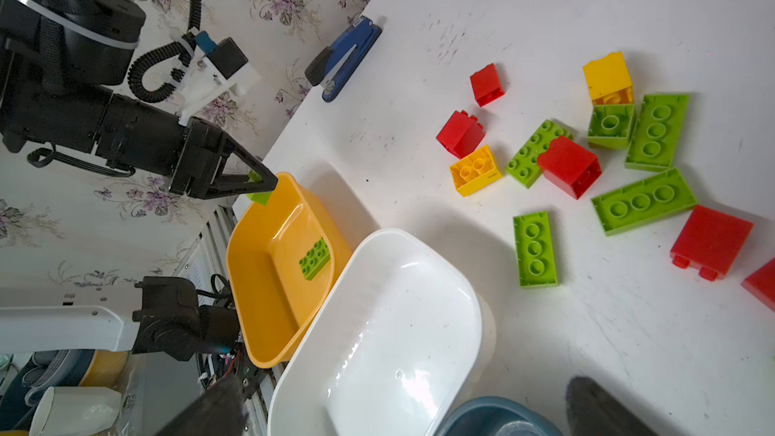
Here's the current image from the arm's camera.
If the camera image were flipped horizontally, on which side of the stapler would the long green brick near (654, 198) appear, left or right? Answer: Left
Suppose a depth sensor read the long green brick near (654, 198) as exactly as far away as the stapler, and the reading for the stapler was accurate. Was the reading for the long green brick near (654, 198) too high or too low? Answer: Too high
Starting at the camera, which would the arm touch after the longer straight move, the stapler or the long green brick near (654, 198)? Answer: The stapler
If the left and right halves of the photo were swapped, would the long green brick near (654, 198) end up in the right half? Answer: No
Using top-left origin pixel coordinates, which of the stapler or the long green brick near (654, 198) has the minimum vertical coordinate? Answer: The stapler
